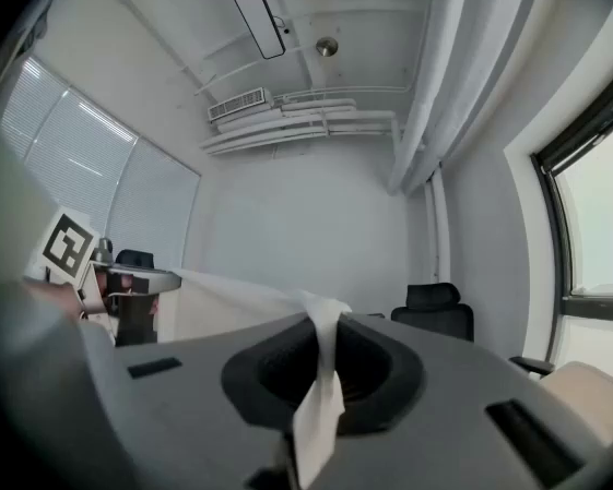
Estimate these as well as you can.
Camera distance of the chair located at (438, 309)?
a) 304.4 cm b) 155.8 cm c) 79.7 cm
c)
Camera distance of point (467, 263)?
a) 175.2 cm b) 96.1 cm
b)
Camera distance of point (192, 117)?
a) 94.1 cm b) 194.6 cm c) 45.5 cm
b)
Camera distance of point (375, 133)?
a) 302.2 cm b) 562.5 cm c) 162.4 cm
c)
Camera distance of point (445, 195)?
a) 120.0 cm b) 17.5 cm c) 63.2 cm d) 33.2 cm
a)
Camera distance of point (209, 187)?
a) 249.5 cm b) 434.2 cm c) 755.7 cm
a)
